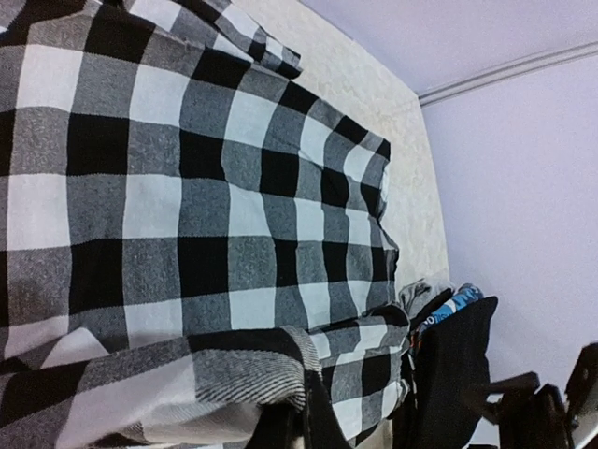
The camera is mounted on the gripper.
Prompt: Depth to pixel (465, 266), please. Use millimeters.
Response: approx. 633 millimeters

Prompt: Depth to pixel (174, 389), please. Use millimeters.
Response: approx. 96 millimeters

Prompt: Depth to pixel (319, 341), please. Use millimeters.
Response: approx. 248 millimeters

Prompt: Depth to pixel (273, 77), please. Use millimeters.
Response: approx. 237 millimeters

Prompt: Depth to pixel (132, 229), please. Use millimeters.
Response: approx. 176 millimeters

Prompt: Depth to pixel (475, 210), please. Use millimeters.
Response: approx. 628 millimeters

